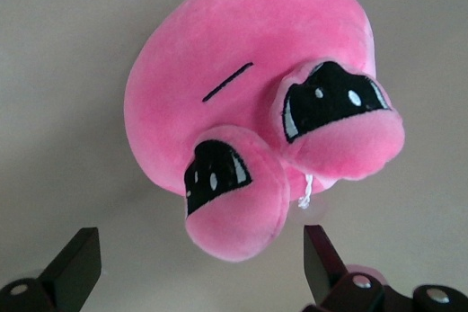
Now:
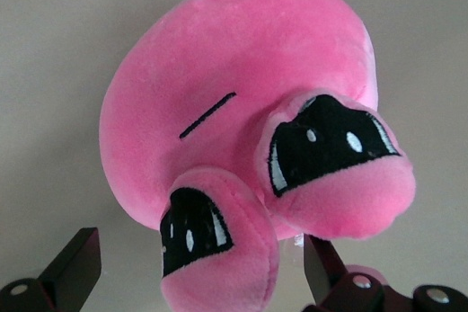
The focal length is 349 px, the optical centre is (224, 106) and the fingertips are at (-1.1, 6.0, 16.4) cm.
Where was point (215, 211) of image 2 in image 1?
[236, 156]
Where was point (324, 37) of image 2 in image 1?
[330, 19]
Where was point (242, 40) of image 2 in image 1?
[258, 18]
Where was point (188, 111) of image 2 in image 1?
[211, 77]
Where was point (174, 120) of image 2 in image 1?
[198, 85]
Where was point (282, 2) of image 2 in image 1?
out of view
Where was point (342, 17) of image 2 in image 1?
[346, 4]
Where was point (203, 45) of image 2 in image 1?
[225, 22]
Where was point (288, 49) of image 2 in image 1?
[299, 27]
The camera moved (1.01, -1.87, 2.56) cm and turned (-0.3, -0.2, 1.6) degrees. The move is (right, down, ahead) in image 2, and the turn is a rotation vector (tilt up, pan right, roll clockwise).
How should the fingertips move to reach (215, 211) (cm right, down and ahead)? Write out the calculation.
Same point in image 1: (236, 156)
Lens distortion: small
Corrected for the turn = (236, 156) rotated by (0.3, 0.2, -1.6) degrees = (239, 154)
Parallax in y = 154 - 211 = -57 px
Pixels from centre = 154 - 106 = 48 px
Depth = (focal length * move down - pixels from centre * move ahead) / parallax = (349 * (-1.87) - 48 * 2.56) / (-57) = (-652.63 - 122.88) / (-57) = -775.51 / (-57) = 13.6 cm
Right of the camera = (x - centre x) * depth / focal length = (215 - 224) * 13.6 / 349 = -0.4 cm
Down from the camera = (y - centre y) * depth / focal length = (211 - 106) * 13.6 / 349 = 4.1 cm
From the fingertips = (right, down, depth) - fingertips = (-0.4, 4.1, 13.6) - (-1.1, 6.0, 16.4) = (0.7, -1.9, -2.8) cm
Between the fingers? no
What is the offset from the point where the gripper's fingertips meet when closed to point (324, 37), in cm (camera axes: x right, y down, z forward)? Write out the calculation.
Same point in image 1: (330, 19)
Lens distortion: small
Corrected for the turn = (330, 19) rotated by (0.3, 0.2, -1.6) degrees = (329, 14)
Parallax in y = 14 - 37 = -23 px
Pixels from centre = 14 - 106 = -92 px
Depth = (focal length * move down - pixels from centre * move ahead) / parallax = (349 * (-1.87) - (-92) * 2.56) / (-23) = (-652.63 - (-235.52)) / (-23) = -417.11 / (-23) = 18.1 cm
Right of the camera = (x - centre x) * depth / focal length = (324 - 224) * 18.1 / 349 = 5.2 cm
Down from the camera = (y - centre y) * depth / focal length = (37 - 106) * 18.1 / 349 = -3.6 cm
From the fingertips = (right, down, depth) - fingertips = (5.2, -3.6, 18.1) - (-1.1, 6.0, 16.4) = (6.3, -9.6, 1.7) cm
Between the fingers? no
